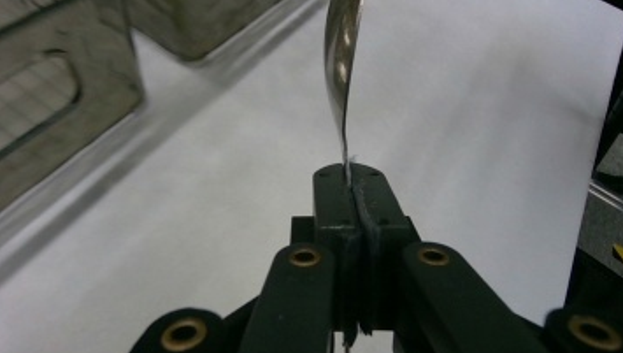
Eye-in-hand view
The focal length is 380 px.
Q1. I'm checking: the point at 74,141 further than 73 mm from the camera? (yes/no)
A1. yes

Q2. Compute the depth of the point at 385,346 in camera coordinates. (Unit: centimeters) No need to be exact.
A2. 17 cm

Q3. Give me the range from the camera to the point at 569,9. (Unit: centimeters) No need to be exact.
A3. 34 cm

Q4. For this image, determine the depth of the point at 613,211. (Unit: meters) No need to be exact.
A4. 1.17 m

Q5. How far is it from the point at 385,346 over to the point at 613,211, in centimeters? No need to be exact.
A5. 135 cm

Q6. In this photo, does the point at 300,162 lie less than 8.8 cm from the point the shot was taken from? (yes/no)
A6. no

